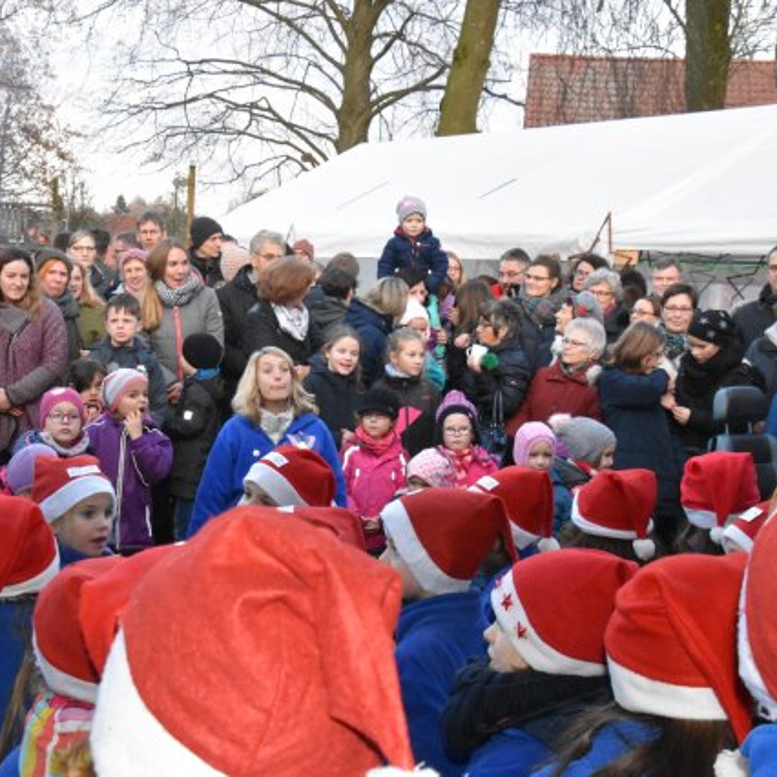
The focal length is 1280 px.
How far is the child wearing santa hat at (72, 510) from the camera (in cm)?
446.1
